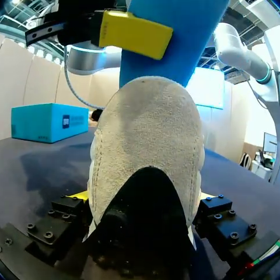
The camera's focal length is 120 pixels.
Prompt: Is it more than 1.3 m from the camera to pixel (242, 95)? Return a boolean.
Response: true

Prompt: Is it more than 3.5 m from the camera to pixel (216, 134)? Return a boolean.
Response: false

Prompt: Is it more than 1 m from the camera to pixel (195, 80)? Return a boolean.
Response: true

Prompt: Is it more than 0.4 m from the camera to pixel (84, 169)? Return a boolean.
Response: false

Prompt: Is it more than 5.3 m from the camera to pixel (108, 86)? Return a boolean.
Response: false

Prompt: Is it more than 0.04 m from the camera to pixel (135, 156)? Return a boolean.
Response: true

